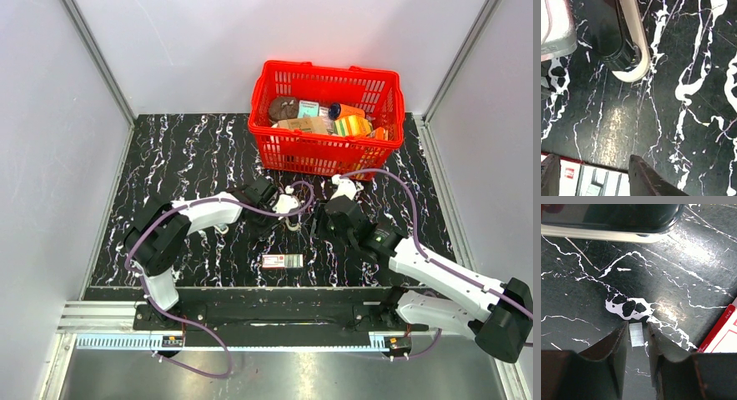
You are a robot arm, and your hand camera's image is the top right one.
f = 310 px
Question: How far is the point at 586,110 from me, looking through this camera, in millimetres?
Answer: 304

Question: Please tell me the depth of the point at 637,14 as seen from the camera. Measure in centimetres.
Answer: 29

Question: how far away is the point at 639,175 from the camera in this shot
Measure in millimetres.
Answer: 114

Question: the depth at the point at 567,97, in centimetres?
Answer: 31

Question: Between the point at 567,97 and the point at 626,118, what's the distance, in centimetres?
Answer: 7

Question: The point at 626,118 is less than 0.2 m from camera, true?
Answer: no

